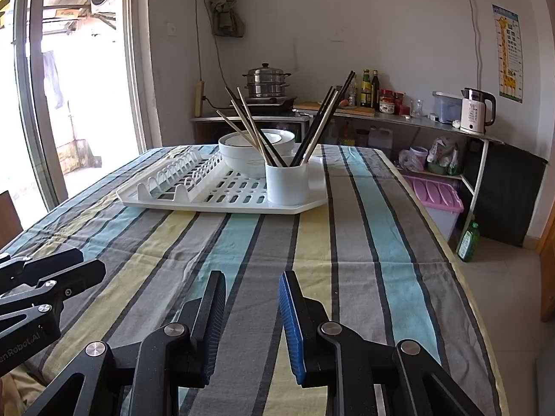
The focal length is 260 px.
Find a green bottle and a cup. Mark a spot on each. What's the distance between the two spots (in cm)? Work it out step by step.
Green bottle: at (468, 243), depth ≈ 110.7 cm
Cup: at (286, 184), depth ≈ 38.2 cm
Offset in the image plane ≈ 121.5 cm
Depth offset = 110.7 - 38.2 = 72.5 cm
Distance = √(offset in the image plane² + depth offset²) = √(121.5² + 72.5²) = 141.5 cm
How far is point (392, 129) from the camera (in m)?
1.470
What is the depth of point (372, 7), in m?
1.173
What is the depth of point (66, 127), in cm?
280.1
